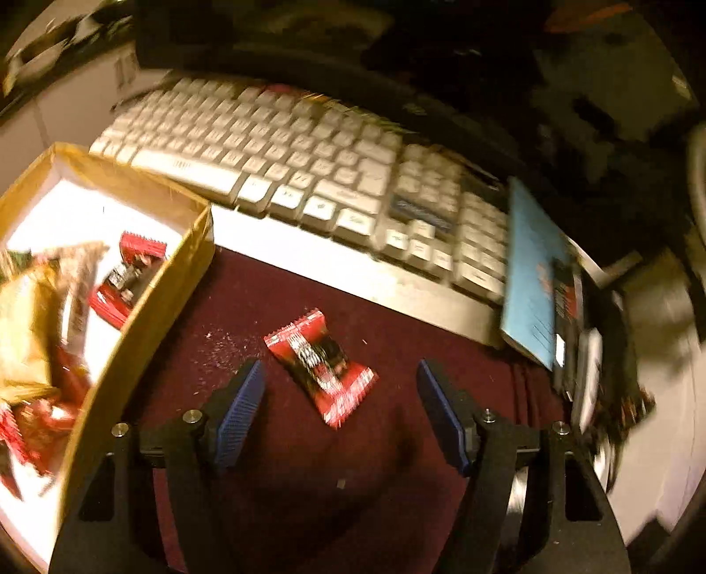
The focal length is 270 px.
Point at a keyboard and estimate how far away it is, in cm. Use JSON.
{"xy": [312, 162], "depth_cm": 18.7}
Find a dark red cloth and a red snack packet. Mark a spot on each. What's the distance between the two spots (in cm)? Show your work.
Dark red cloth: at (287, 509), depth ~ 11.2 cm
Red snack packet: at (336, 383), depth ~ 13.7 cm
Difference in the image plane ~ 7.6 cm
Depth difference = 13.7 - 11.2 = 2.5 cm
Straight-line distance = sqrt(difference in the image plane**2 + depth difference**2) = sqrt(7.6**2 + 2.5**2) = 8.0 cm
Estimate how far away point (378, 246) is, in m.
0.178
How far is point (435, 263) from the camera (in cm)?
17.7
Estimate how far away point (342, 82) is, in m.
0.198
